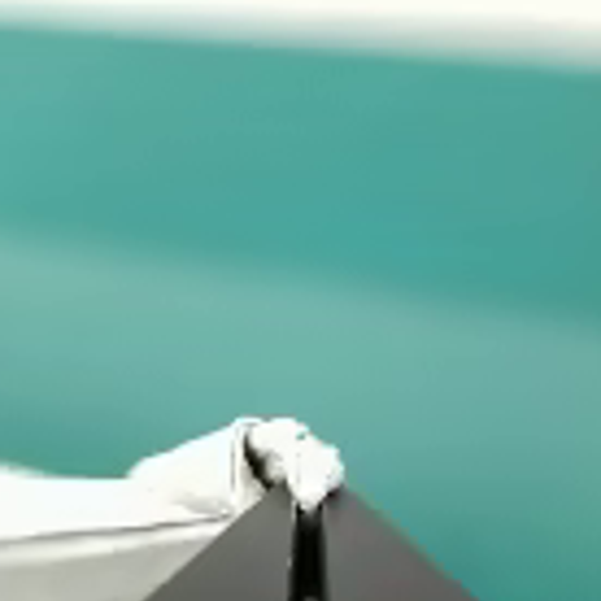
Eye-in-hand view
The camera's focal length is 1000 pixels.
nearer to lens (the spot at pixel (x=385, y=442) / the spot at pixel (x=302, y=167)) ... The spot at pixel (x=385, y=442).
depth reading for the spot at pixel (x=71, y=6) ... 1077 mm.
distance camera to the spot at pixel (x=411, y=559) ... 130 mm.
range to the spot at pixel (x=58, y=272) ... 861 mm.
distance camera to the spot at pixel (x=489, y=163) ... 903 mm.
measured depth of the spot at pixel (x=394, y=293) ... 821 mm.
